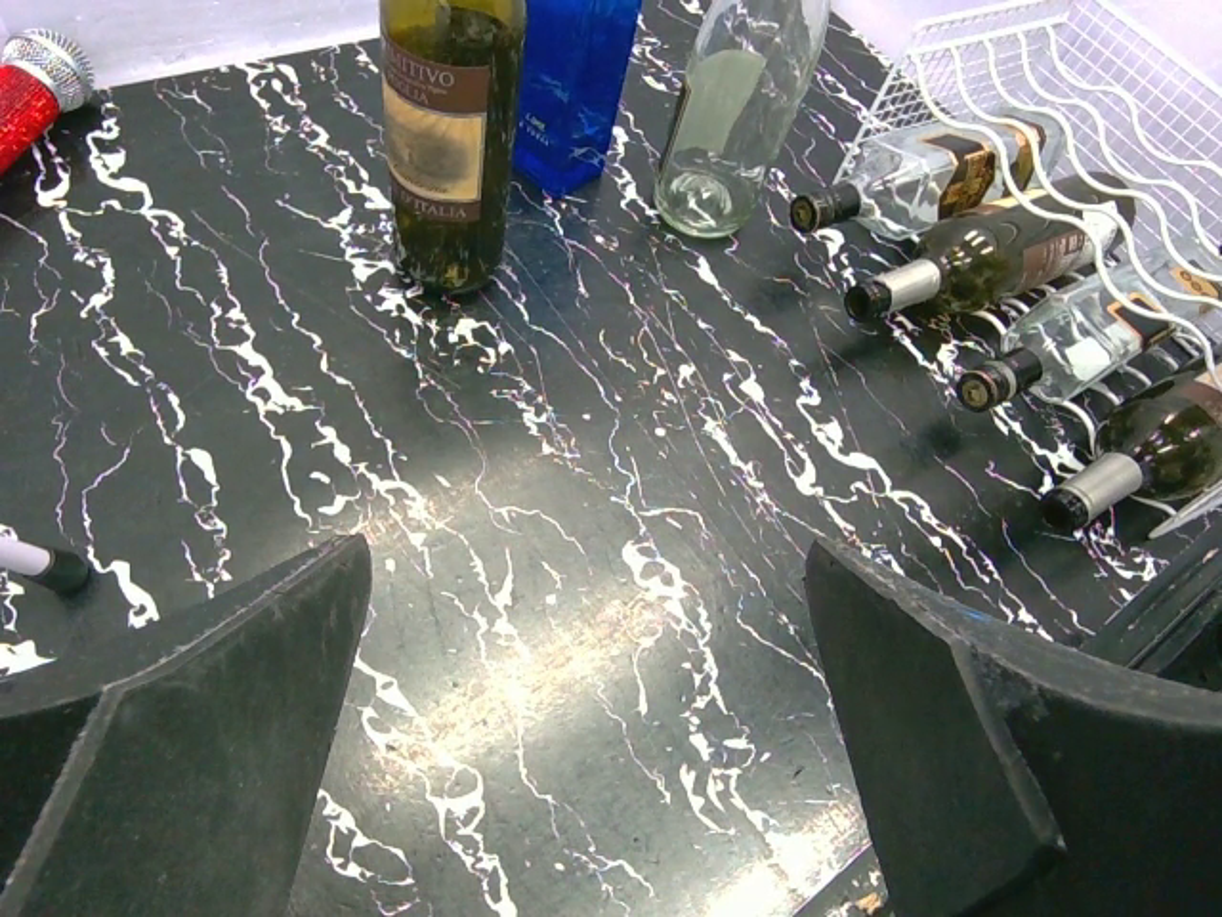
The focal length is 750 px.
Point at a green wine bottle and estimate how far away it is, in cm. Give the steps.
Position in the image: (1159, 440)
Endpoints: (1113, 415), (1155, 499)
Size in the image = sqrt((1155 - 1113)^2 + (499 - 415)^2) = 94 px
Physical size: about 6.1 cm
Distance = focal length * physical size / size in the image = 750 * 6.1 / 94 = 48.7 cm
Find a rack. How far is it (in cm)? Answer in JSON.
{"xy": [1138, 113], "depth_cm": 57.7}
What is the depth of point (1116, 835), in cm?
6.4
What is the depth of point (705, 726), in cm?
39.8
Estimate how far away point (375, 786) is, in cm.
35.5
